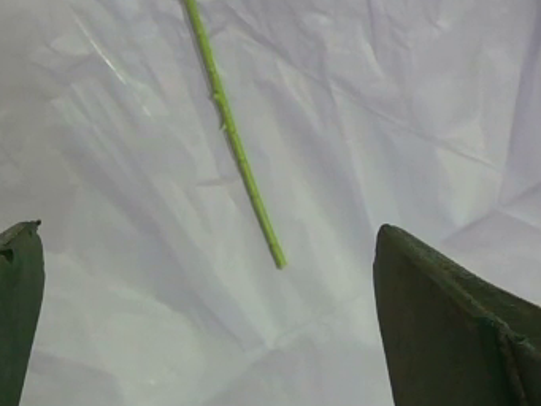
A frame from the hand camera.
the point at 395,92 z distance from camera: 46.3 cm.
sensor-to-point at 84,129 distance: 35.9 cm.
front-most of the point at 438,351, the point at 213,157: The point at 438,351.
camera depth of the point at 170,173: 38.0 cm.
